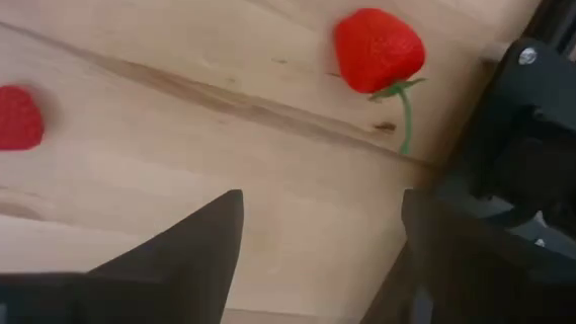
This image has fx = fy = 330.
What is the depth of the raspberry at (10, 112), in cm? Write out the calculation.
True size ~ 2.9 cm
Edge pixels: (10, 84), (10, 150)
Size in the image = 150 - 84 = 66 px
Depth = focal length * true size / size in the image = 330 * 2.9 / 66 = 14.5 cm
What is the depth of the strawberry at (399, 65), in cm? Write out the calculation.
True size ~ 3.5 cm
Edge pixels: (364, 94), (424, 46)
Size in the image = sqrt((424 - 364)**2 + (94 - 46)**2) = 77 px
Depth = focal length * true size / size in the image = 330 * 3.5 / 77 = 15.0 cm
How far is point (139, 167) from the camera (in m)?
0.175
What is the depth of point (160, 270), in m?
0.057
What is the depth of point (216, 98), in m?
0.172
